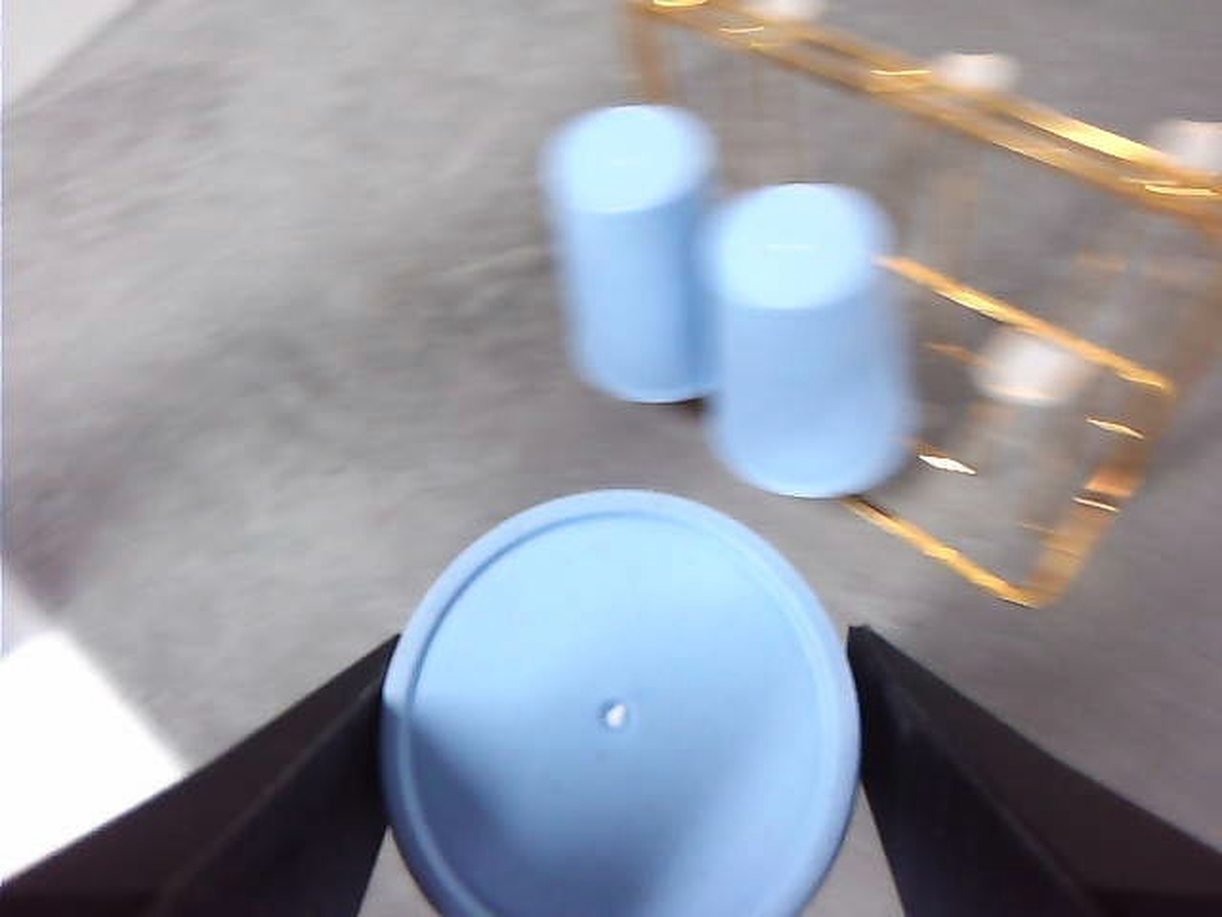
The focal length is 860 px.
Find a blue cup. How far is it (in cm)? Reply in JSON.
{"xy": [625, 170], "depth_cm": 32.1}
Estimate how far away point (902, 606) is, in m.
0.38
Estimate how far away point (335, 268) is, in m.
0.54
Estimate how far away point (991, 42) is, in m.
0.51
